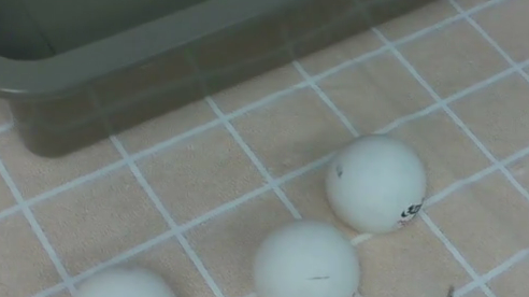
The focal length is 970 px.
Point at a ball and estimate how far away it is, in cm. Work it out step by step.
Location: (305, 255)
Endpoints: (254, 273), (359, 273)
Span in pixels = 359 - 254 = 105 px
Physical span ~ 3.7 cm
Distance = focal length * physical span / span in pixels = 970 * 3.7 / 105 = 34.2 cm
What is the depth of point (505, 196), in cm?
41.6
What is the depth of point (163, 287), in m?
0.331
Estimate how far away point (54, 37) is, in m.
0.440
